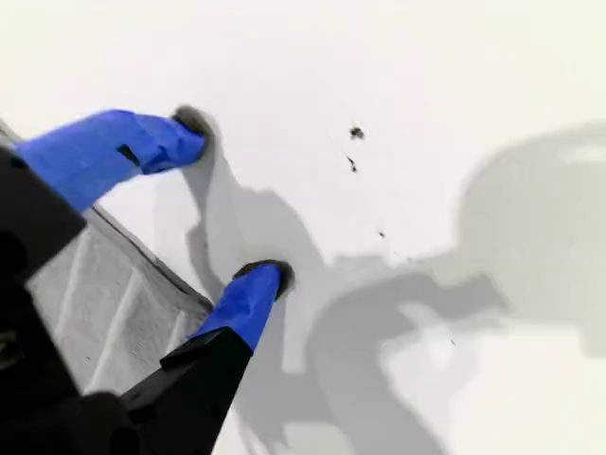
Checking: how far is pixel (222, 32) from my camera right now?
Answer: 12.5 cm
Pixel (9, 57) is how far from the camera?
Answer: 16.3 cm
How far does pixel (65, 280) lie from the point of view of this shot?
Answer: 18.4 cm
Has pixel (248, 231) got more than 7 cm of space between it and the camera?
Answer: yes
